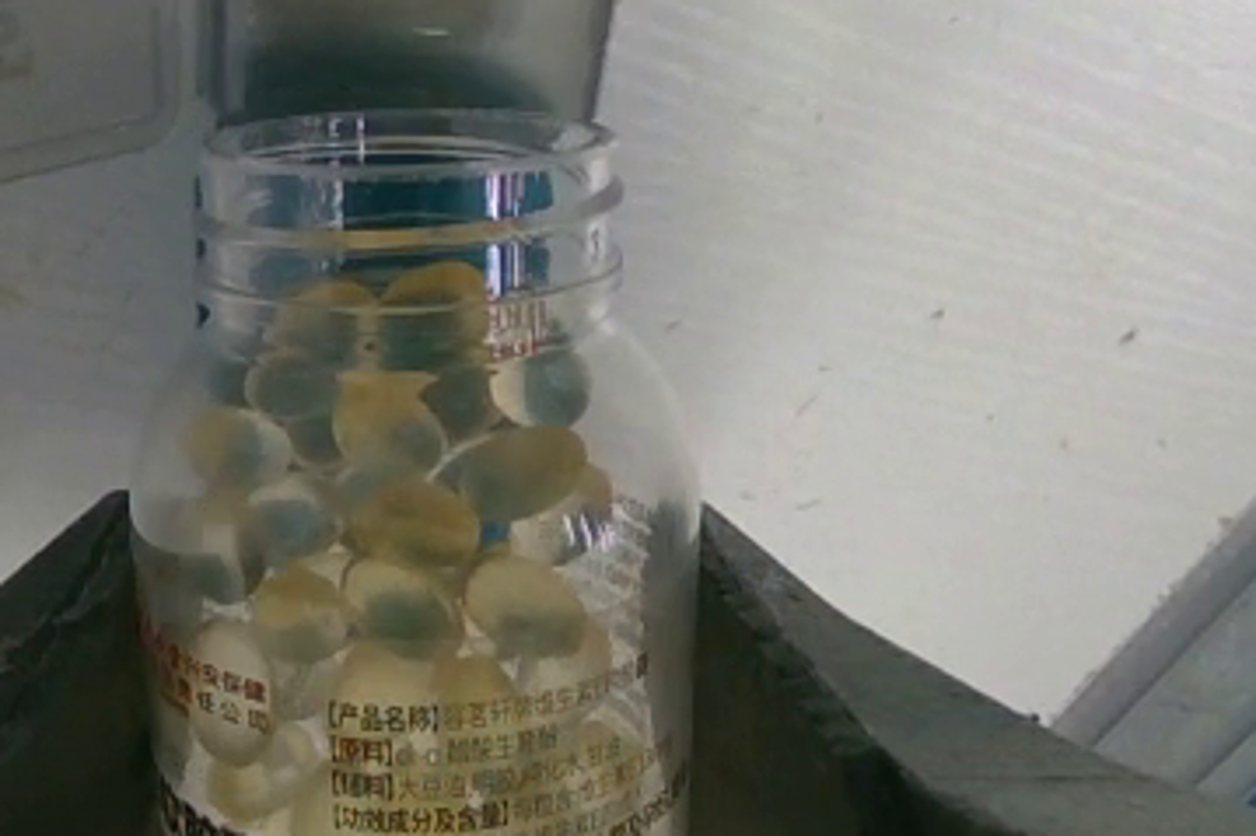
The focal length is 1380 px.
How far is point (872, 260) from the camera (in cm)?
17.7
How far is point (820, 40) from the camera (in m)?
0.157
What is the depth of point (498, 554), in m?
0.103
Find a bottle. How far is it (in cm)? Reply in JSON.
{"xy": [414, 498], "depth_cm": 10.2}
